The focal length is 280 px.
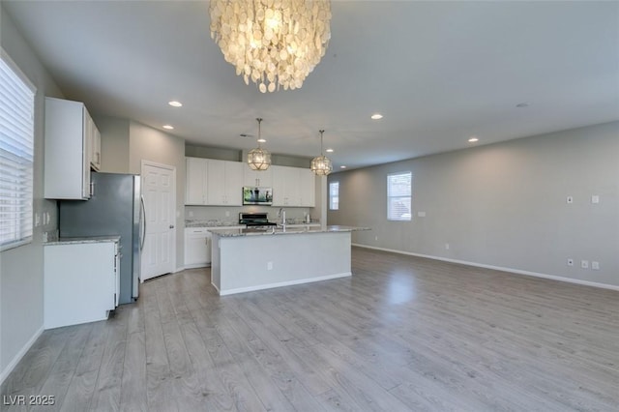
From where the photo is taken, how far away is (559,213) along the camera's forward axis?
5.15 meters

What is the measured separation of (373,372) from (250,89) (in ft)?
10.4

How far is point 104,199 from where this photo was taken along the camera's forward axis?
3.66 m

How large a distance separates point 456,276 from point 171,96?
18.5 feet

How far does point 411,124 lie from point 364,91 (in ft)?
5.52

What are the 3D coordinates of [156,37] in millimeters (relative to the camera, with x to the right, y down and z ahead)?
(-1276, -1404, 2346)

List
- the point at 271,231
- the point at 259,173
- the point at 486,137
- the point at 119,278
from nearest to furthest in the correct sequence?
1. the point at 119,278
2. the point at 271,231
3. the point at 486,137
4. the point at 259,173

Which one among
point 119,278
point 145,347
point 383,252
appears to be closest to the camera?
point 145,347

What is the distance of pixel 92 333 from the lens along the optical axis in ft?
9.40

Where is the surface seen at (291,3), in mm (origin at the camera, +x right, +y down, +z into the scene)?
(-103, -1170, 1628)

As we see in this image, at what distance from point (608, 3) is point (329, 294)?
395 cm

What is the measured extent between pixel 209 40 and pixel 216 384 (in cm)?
273

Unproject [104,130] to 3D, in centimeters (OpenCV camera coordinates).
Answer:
(-317, -118, 438)

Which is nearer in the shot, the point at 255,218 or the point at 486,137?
the point at 486,137

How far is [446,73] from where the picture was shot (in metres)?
2.95

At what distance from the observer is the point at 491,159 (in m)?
6.12

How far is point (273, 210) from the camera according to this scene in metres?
7.41

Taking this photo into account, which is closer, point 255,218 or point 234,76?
point 234,76

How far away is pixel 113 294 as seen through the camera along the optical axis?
10.6 ft

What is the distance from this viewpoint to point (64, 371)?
2.20 meters

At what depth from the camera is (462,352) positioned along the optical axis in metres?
2.53

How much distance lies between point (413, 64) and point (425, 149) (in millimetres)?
4275

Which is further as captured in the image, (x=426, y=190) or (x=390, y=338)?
(x=426, y=190)
